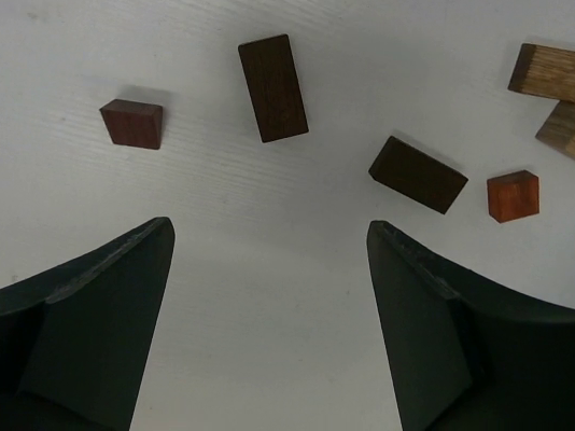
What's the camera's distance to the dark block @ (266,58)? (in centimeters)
24.1 cm
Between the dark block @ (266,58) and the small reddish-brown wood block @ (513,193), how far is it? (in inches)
7.4 in
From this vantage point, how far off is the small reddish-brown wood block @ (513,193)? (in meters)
0.284 m
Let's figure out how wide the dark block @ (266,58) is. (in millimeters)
28 mm
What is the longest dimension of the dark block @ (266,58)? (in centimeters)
5.8 cm
